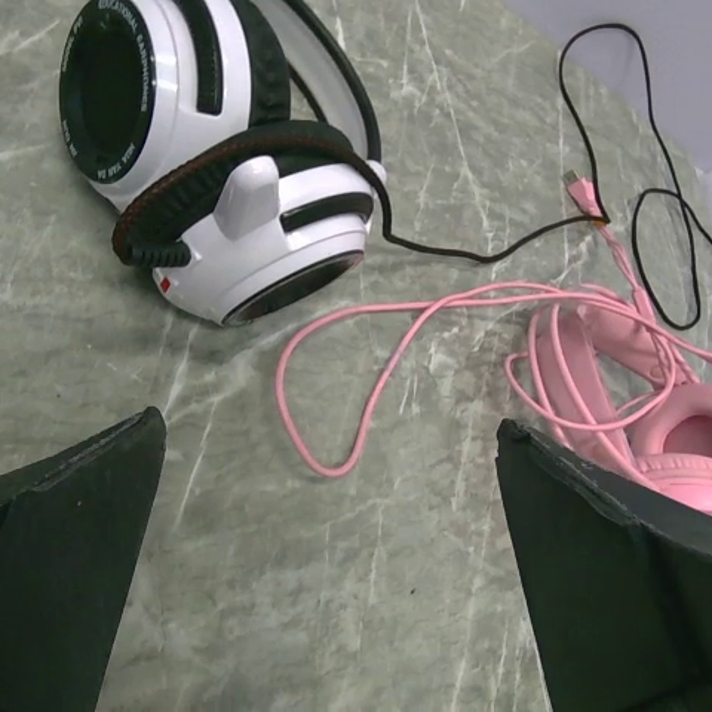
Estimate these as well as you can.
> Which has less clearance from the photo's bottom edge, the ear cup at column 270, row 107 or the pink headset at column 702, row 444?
The pink headset.
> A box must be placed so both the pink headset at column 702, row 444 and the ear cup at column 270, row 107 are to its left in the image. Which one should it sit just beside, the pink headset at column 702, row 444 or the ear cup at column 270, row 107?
The pink headset.
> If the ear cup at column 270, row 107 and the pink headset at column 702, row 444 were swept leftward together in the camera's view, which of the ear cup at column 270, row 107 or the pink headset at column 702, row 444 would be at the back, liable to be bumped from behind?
The pink headset.
